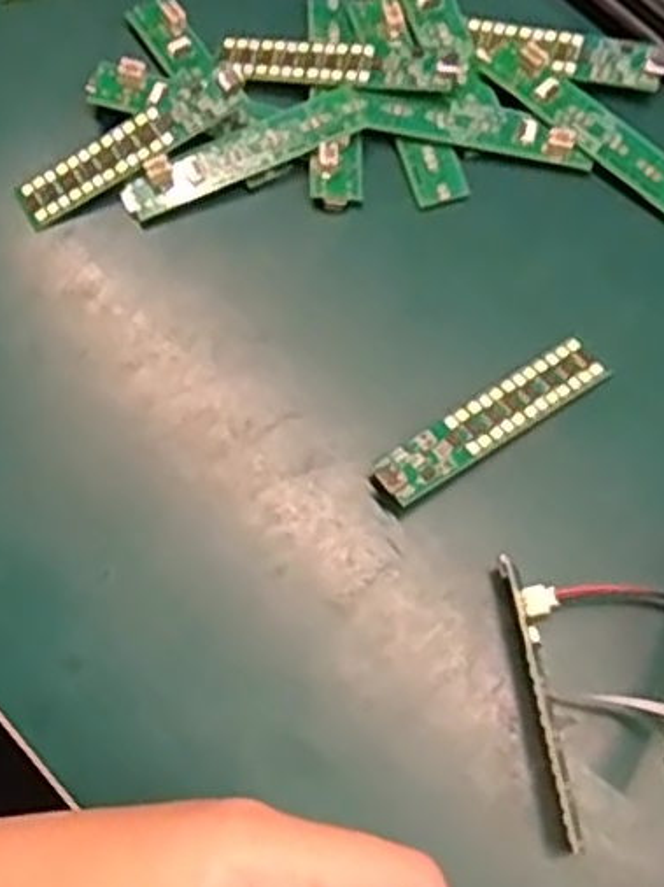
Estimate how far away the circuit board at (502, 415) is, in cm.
34.3
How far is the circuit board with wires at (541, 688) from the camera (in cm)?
31.4
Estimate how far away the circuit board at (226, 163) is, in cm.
37.1
